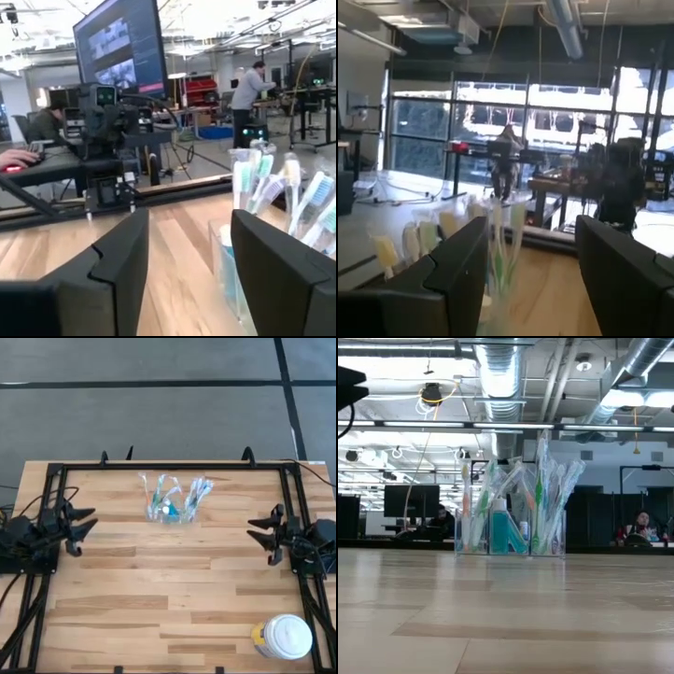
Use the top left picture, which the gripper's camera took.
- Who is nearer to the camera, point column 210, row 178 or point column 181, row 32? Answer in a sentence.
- Comparing how far point column 210, row 178 and point column 181, row 32 are from the camera, the nearer is point column 210, row 178.
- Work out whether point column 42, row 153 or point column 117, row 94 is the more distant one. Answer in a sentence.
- In terms of distance to the camera, between point column 42, row 153 and point column 117, row 94 the larger belongs to point column 42, row 153.
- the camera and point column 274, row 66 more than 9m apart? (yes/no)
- No
